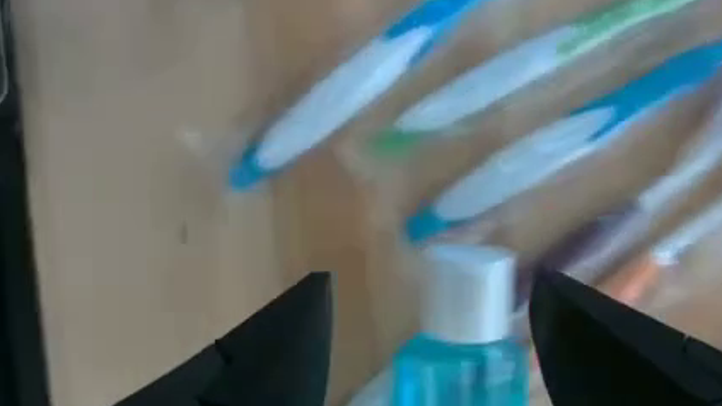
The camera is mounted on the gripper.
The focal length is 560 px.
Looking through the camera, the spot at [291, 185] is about six inches away.
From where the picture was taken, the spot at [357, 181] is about six inches away.
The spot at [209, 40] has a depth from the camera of six inches.
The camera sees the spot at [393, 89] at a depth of six inches.
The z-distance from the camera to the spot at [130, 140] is six inches.
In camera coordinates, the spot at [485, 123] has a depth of six inches.
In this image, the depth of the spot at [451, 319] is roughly five inches.
